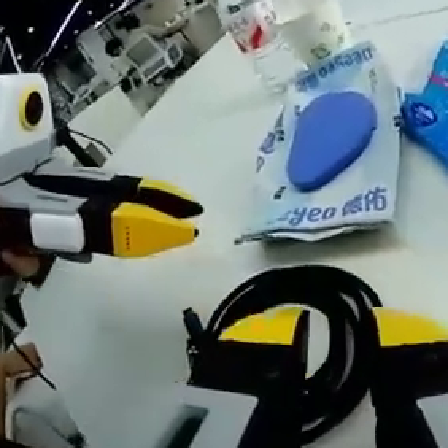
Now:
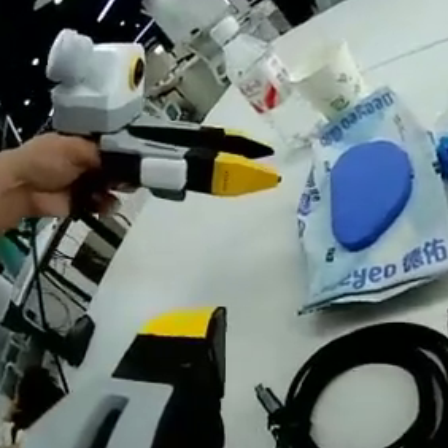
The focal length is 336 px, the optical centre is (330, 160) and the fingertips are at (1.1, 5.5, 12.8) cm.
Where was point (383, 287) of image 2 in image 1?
[318, 227]
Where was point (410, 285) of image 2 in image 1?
[344, 229]
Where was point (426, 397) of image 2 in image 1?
[337, 343]
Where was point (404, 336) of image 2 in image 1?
[328, 279]
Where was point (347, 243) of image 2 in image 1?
[297, 183]
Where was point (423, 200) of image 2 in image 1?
[377, 152]
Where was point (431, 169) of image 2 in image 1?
[391, 122]
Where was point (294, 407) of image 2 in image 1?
[212, 332]
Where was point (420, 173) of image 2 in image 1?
[381, 126]
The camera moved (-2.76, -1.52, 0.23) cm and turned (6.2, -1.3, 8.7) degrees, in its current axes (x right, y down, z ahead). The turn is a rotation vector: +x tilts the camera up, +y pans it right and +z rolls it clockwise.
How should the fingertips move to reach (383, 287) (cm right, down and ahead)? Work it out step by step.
In image 1: (318, 227)
Lens distortion: too large to triangulate
Depth by eye ≈ 19.7 cm
Right of the camera ≈ 3.3 cm
Down from the camera ≈ 7.9 cm
Offset = (right, down, depth) − fingertips = (3.3, 7.9, 19.7) − (1.1, 5.5, 12.8) = (2.2, 2.4, 6.9) cm
Between the fingers? no
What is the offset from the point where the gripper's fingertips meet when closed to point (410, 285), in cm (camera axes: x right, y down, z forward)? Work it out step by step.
In image 1: (344, 229)
Lens distortion: too large to triangulate
Depth by eye ≈ 18.9 cm
Right of the camera ≈ 4.8 cm
Down from the camera ≈ 7.5 cm
Offset = (right, down, depth) − fingertips = (4.8, 7.5, 18.9) − (1.1, 5.5, 12.8) = (3.7, 2.0, 6.1) cm
Between the fingers? no
